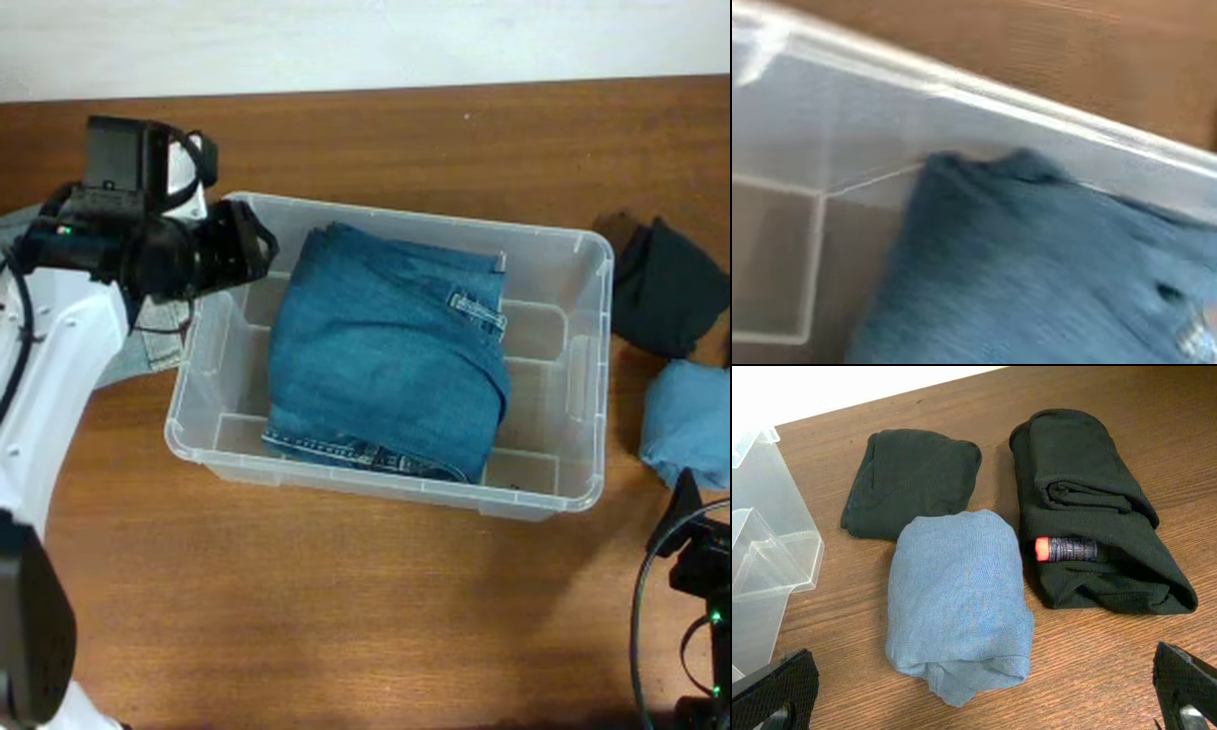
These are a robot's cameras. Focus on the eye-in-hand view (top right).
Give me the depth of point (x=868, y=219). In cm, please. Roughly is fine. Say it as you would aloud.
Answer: Twenty-seven centimetres
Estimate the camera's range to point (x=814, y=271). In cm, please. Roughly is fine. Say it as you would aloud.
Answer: Twenty-five centimetres
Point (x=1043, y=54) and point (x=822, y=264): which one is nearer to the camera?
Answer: Point (x=822, y=264)
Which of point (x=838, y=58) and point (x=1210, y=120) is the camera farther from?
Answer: Point (x=1210, y=120)
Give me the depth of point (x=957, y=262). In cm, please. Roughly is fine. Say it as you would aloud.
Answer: Nineteen centimetres
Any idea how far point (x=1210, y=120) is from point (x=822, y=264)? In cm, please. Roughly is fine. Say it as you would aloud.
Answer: Thirty-two centimetres
